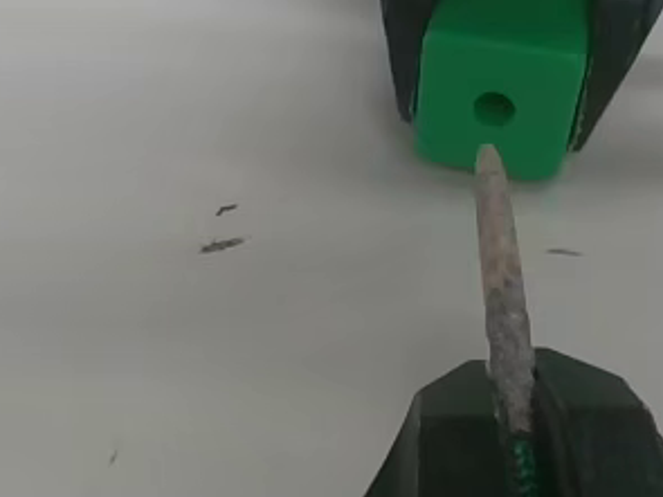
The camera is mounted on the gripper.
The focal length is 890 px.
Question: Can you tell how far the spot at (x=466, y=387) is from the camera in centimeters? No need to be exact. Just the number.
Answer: 8

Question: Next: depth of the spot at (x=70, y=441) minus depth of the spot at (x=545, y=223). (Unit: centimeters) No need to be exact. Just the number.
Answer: -3

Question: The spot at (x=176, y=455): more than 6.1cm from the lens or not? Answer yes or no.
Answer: yes

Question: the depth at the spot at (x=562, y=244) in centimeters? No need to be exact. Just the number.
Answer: 16

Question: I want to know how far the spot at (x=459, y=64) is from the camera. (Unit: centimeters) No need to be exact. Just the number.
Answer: 16

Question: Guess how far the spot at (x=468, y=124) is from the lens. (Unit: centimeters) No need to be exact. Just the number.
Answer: 17

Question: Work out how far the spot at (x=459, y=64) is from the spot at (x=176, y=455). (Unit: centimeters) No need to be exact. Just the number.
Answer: 8

